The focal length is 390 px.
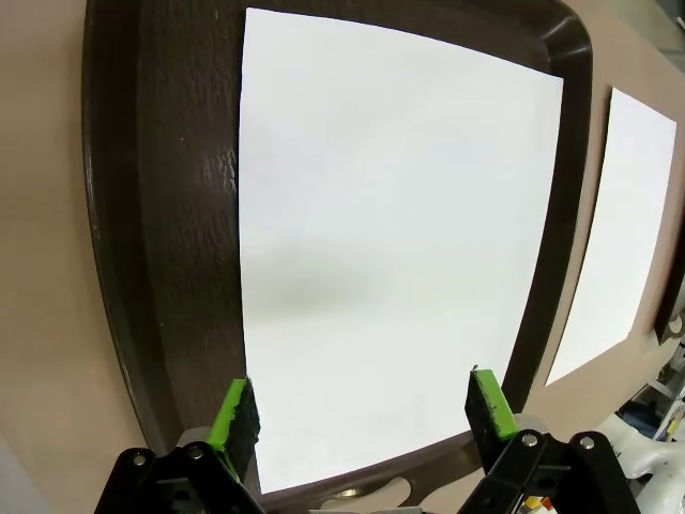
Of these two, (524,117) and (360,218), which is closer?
(360,218)

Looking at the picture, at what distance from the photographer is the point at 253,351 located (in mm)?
196

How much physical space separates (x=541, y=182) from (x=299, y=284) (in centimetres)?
18.3

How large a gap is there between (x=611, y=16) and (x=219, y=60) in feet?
1.108

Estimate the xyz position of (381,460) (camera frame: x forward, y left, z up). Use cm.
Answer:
(28.0, -3.2, -16.0)

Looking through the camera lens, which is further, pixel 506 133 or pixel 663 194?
pixel 663 194

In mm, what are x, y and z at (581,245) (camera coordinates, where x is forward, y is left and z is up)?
(305, -219, 13)

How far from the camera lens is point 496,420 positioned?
10.5 cm

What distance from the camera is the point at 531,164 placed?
0.236 meters

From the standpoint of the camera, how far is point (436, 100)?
0.625 feet

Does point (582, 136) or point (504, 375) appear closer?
point (582, 136)

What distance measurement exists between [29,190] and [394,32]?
0.616ft

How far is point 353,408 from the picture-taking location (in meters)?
0.243

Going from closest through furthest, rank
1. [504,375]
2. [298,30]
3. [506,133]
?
[298,30]
[506,133]
[504,375]

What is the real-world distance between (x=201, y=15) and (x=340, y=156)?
9.3 cm

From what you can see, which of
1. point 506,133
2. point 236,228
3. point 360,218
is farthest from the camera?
point 506,133

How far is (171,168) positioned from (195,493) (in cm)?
12.8

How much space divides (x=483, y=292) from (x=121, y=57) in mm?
253

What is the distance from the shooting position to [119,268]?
0.149m

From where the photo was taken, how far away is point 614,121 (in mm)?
274

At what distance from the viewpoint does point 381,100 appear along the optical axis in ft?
0.584

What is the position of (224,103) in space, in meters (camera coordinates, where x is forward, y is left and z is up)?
(0.154, 0.051, 0.068)

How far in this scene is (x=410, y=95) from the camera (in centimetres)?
18.4
